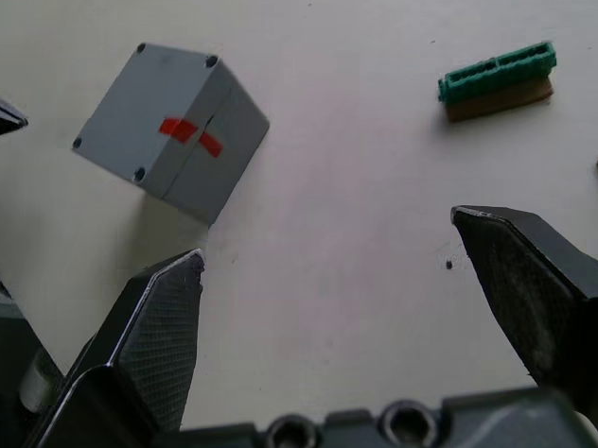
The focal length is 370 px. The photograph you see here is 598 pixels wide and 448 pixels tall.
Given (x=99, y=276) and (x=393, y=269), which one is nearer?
(x=393, y=269)

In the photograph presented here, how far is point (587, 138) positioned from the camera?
156 mm

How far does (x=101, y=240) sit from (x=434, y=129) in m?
0.205

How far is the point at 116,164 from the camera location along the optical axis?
0.174 meters

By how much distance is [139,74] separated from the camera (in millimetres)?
192

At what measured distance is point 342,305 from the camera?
0.166 m

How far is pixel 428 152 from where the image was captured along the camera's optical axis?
180mm

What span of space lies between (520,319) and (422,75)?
15.9cm

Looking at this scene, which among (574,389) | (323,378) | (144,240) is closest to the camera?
(574,389)

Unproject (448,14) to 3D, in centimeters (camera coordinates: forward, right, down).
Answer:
(20.7, 8.5, -11.9)

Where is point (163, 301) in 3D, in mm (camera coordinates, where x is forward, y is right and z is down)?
(77, -28, 16)

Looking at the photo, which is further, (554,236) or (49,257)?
(49,257)

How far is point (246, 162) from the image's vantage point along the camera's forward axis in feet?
0.714

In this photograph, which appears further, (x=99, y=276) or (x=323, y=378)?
(x=99, y=276)

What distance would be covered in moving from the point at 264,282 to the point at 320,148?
78 millimetres

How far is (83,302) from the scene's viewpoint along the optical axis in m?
0.218

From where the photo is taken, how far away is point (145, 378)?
0.066 meters

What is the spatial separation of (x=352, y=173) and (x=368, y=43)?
88mm

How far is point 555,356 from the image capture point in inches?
2.56

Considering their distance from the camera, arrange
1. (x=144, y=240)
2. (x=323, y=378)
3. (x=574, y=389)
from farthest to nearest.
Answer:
(x=144, y=240)
(x=323, y=378)
(x=574, y=389)

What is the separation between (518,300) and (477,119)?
128 millimetres

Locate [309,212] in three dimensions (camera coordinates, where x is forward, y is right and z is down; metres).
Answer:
(0.191, 0.005, -0.006)

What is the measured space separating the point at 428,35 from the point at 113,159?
0.181m
